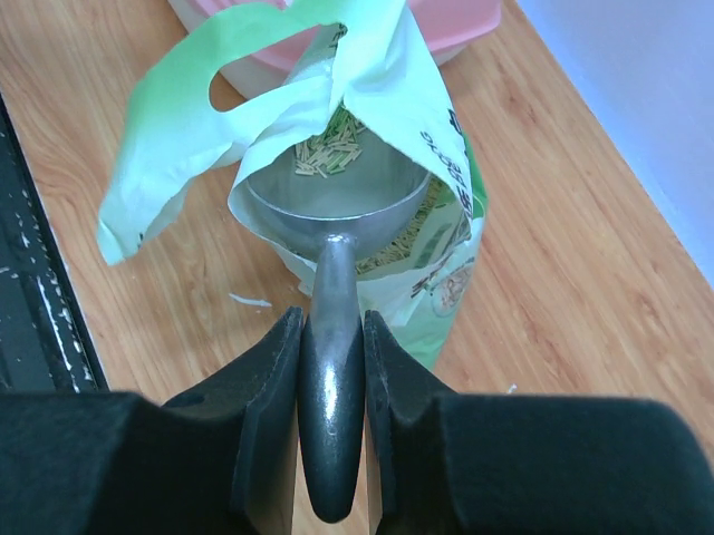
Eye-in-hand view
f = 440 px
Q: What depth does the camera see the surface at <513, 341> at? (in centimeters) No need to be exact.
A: 43 cm
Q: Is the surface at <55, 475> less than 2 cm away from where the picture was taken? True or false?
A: false
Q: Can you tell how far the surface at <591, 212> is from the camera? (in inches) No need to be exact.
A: 22 in
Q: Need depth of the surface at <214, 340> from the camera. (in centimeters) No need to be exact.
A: 32 cm
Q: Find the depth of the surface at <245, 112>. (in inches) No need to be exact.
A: 7 in
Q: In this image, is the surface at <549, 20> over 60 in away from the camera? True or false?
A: false
